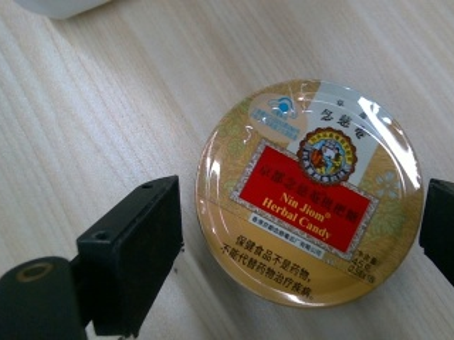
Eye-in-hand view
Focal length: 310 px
To sit in the horizontal centre of the image, should the round candy tin at 309,190 move right or left? Left.
Would the robot find the red label narrow enough for its fingers, which open to 1in? Yes or no? Yes.
